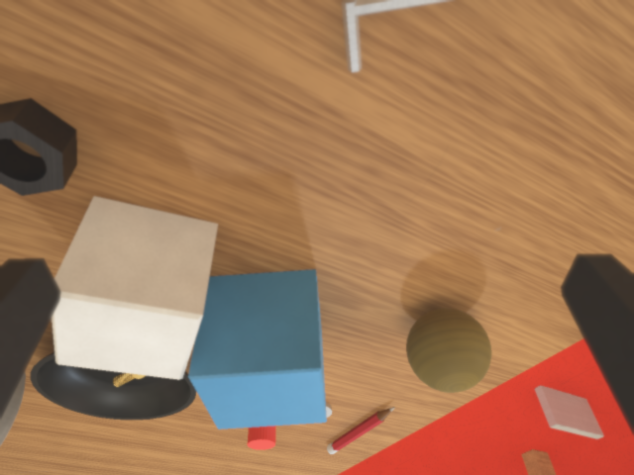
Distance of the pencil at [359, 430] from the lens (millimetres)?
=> 324mm
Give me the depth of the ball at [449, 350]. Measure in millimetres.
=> 198mm
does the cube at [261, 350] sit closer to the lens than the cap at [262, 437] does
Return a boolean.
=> true
